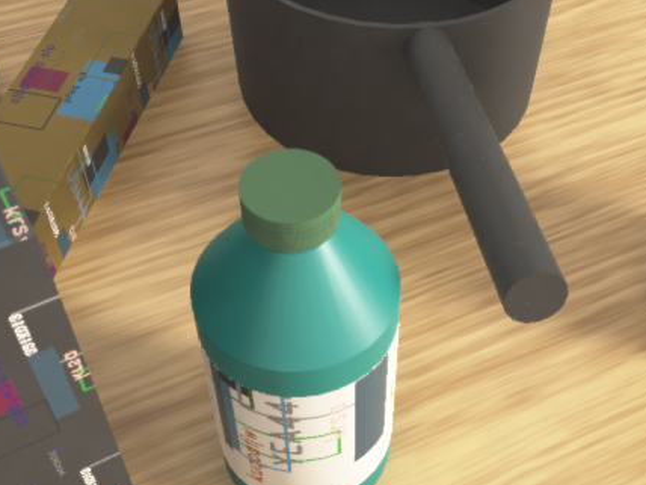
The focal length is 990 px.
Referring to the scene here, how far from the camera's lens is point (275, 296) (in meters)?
0.301

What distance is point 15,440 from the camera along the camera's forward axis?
0.265 m

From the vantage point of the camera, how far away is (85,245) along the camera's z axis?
482 mm

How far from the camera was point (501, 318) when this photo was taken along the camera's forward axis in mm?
449

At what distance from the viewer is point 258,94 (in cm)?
51.3

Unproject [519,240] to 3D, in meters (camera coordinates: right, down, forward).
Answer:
(0.064, -0.001, 0.319)

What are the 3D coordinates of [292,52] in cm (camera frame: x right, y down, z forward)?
(-1.4, -8.8, 46.6)

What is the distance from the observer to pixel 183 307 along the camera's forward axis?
0.457m

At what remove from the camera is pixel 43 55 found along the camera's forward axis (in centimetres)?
51.3

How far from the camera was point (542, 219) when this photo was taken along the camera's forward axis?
0.488m

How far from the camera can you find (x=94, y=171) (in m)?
0.493
